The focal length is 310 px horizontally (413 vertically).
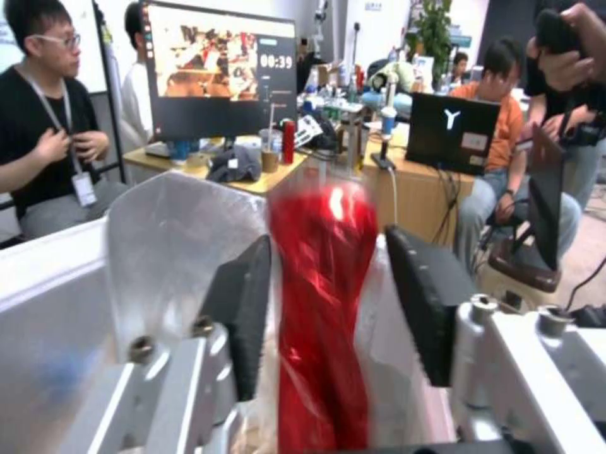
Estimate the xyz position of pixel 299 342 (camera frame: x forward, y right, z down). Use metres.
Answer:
(0.121, -0.001, 0.033)

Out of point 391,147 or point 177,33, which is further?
point 391,147

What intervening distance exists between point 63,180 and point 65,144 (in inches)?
5.15

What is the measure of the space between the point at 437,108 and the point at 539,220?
699 millimetres

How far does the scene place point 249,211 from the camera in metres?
0.277

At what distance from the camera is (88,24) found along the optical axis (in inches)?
87.92

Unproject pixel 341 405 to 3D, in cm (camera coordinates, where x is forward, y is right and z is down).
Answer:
(12.2, 1.6, 5.2)

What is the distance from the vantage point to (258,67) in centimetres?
122.2

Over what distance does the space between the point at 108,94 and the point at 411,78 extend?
237.4 centimetres

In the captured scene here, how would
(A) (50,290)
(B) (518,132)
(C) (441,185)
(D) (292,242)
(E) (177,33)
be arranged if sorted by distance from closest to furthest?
(D) (292,242)
(A) (50,290)
(E) (177,33)
(C) (441,185)
(B) (518,132)

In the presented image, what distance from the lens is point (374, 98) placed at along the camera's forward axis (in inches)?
90.48

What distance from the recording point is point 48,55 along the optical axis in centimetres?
118.5

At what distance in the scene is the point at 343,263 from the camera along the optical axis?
0.113 meters

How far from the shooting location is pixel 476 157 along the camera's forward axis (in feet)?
4.416

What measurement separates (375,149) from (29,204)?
157.2cm

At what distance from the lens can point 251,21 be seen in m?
1.184

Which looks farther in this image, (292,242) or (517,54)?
(517,54)

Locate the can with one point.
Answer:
[321,302]
